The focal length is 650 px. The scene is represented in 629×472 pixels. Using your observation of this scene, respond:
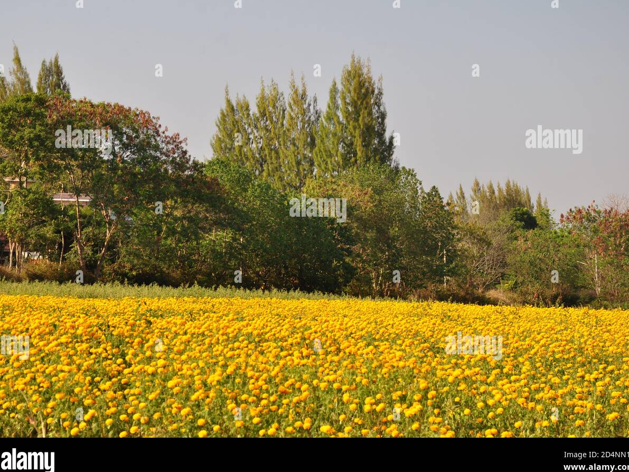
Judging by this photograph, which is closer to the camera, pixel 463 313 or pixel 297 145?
pixel 463 313

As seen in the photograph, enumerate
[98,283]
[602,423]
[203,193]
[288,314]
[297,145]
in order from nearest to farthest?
[602,423], [288,314], [98,283], [203,193], [297,145]

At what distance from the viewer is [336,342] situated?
884cm

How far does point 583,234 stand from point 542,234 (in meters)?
5.21

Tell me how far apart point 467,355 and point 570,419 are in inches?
77.6

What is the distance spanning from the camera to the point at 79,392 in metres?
6.22

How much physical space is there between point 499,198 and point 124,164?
53.1 m

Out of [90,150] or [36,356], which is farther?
[90,150]

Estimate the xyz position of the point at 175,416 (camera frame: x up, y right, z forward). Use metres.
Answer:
(-1.57, -1.21, 5.71)

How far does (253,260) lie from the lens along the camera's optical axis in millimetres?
29035

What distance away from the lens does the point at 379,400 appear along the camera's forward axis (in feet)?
21.0

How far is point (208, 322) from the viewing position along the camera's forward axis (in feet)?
31.8

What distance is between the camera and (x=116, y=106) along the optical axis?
27.9 meters

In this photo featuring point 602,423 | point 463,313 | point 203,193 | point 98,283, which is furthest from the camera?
point 203,193

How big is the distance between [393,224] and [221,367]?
25197 mm

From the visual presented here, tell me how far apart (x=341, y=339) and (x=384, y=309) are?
5.83 meters

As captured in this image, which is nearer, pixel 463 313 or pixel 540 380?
pixel 540 380

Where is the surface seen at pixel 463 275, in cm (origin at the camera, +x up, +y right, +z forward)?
(-216, 812, 3553)

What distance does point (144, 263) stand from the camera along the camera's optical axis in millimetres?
27246

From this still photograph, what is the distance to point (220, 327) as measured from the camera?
366 inches

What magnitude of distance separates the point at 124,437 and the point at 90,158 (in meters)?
23.6

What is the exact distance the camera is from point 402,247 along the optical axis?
31.4m

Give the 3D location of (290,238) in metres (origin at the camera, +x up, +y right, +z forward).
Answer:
(-0.10, -1.07, 29.49)
